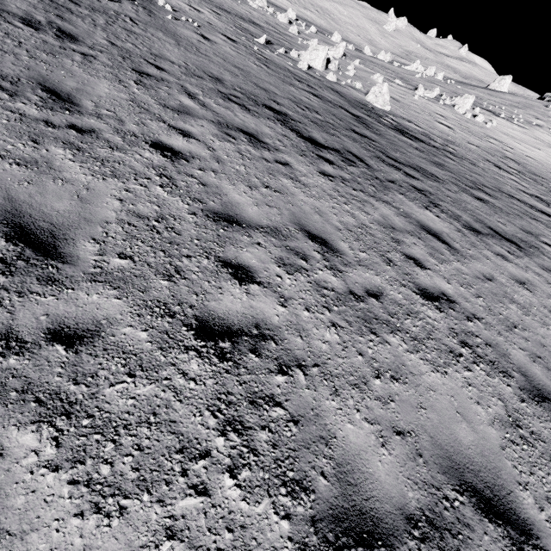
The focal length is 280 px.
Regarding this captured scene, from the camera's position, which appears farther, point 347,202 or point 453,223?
point 453,223

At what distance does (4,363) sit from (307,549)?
112 inches

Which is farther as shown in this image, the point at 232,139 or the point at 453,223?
the point at 453,223

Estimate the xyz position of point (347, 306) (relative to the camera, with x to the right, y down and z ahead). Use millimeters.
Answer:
(1094, 478, 4191)

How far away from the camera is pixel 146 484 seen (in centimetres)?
208

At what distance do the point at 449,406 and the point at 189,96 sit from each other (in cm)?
909

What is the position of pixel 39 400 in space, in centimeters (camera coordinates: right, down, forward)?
(-187, 99, 218)

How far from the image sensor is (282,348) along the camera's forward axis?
3.30m

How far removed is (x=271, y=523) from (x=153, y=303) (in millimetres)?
2311

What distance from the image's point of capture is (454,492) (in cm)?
287

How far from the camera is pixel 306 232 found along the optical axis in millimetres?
5176

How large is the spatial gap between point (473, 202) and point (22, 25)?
15.1 meters

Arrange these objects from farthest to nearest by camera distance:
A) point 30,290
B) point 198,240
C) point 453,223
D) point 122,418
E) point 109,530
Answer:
point 453,223
point 198,240
point 30,290
point 122,418
point 109,530

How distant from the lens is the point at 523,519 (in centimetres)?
294

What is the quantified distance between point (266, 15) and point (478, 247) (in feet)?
124

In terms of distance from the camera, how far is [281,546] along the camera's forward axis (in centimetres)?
211

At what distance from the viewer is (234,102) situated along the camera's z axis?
8.66 m

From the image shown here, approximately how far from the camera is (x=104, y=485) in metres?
1.99

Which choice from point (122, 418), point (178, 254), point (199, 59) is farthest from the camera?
point (199, 59)

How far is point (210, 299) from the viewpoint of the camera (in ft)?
11.2

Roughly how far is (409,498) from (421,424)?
0.84 m

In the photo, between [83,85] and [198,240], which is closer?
[198,240]

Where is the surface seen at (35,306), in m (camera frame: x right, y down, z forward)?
(-2.29, 0.29, 2.64)
